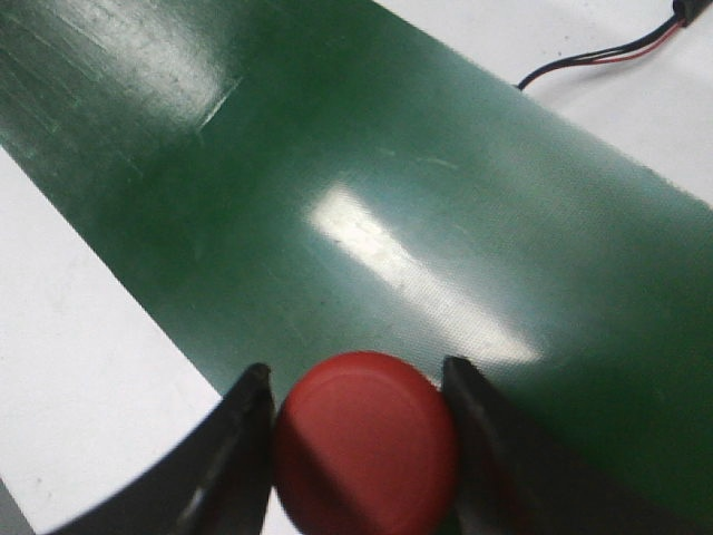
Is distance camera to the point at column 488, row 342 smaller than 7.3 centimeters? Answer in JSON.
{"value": false}
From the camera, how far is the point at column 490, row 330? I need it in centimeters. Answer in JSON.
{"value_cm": 17.3}
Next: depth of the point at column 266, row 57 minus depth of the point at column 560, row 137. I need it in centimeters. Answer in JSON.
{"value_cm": 4.2}
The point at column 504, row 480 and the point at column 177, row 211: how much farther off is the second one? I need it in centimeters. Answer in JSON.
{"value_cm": 14.4}
